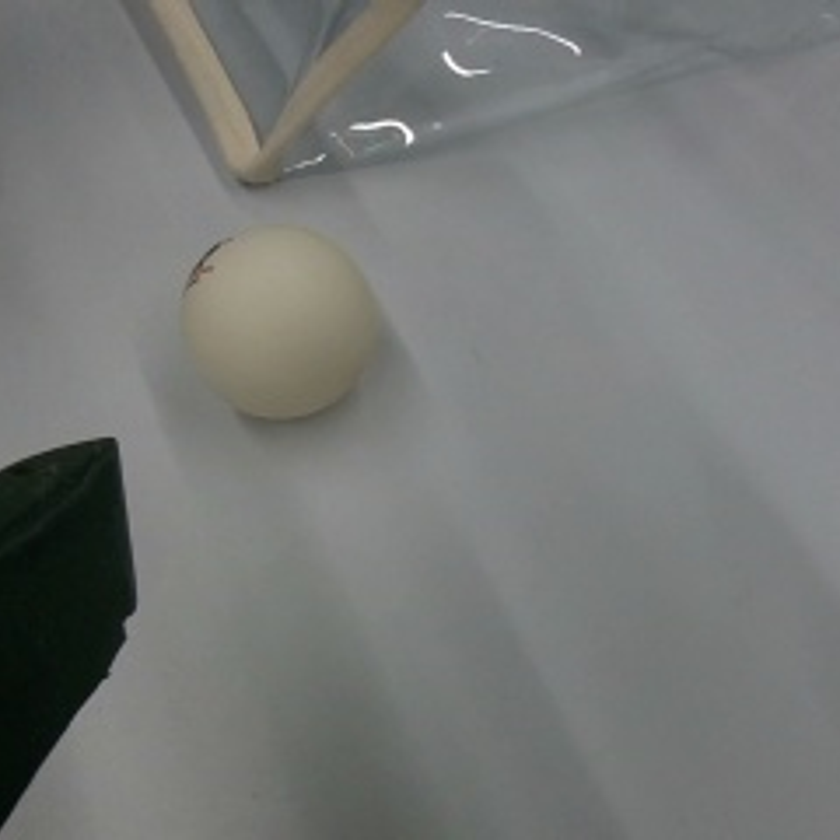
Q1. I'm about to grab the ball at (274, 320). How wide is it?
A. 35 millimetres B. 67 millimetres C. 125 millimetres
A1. A

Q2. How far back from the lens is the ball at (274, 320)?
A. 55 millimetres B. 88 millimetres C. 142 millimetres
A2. C

